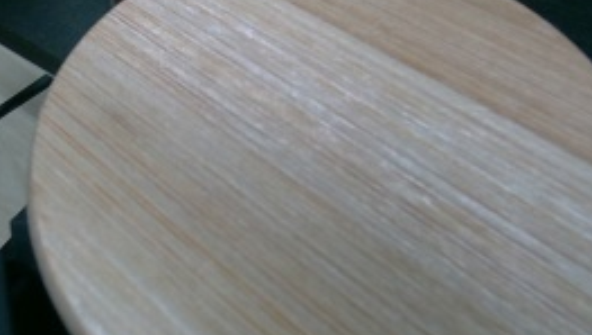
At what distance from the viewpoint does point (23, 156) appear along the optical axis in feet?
1.38

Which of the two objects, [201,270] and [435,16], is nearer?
[201,270]

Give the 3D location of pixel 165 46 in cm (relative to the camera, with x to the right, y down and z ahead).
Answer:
(-2.2, -2.1, 8.1)

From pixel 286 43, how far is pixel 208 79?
15 mm

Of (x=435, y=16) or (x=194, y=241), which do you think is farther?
(x=435, y=16)

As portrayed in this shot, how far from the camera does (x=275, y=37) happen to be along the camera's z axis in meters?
0.08

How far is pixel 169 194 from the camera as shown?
6.7 centimetres

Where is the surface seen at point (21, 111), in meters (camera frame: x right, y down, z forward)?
(-0.268, -0.054, 0.453)

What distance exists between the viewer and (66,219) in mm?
64

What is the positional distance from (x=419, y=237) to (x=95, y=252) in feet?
0.14

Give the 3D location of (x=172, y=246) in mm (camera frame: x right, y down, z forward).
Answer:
(-16, 10, 64)

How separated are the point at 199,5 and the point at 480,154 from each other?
0.05 metres

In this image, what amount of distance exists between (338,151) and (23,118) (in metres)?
0.46

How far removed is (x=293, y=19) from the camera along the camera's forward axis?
3.40 inches

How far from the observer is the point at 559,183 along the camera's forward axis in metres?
0.07

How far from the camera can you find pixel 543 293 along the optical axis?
64 mm

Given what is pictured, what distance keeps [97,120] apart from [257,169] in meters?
0.03

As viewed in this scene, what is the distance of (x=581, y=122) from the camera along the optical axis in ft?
0.26

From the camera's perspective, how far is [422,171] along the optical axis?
7.2cm

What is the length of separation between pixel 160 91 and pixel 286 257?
0.110 feet
